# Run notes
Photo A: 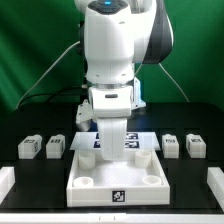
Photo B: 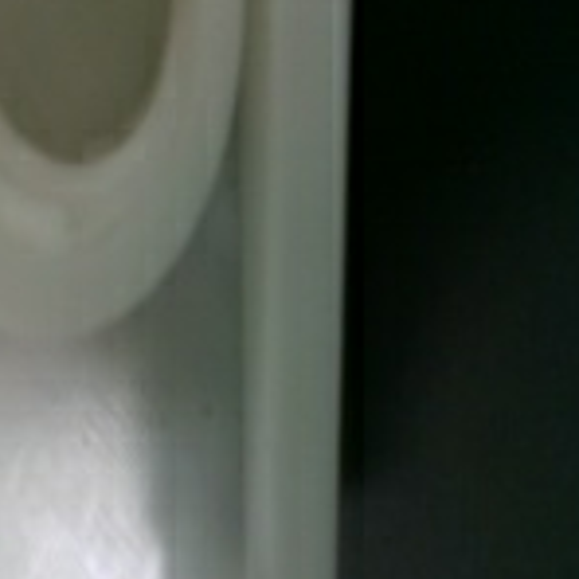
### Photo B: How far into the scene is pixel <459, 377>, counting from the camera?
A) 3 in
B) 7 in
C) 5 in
C

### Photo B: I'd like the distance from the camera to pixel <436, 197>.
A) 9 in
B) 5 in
B

